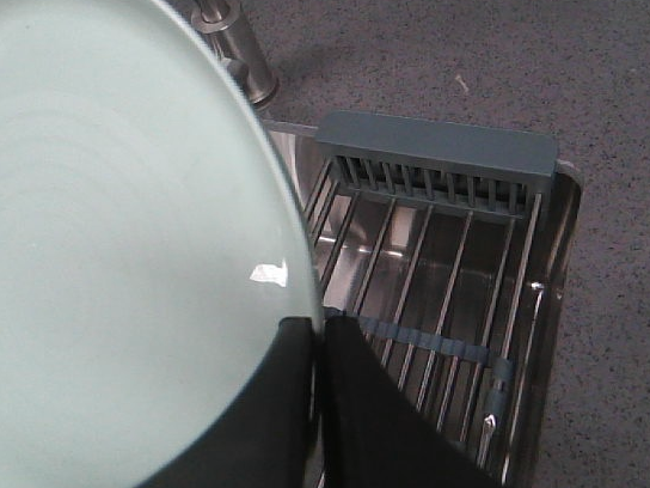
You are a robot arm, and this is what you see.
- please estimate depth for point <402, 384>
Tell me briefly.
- Somewhere near 41.9 cm.
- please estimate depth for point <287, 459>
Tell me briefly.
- Somewhere near 7.1 cm.
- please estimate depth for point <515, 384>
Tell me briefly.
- Somewhere near 38.0 cm.
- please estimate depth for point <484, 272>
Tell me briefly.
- Somewhere near 44.4 cm.
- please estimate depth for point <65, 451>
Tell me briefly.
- Somewhere near 18.0 cm.
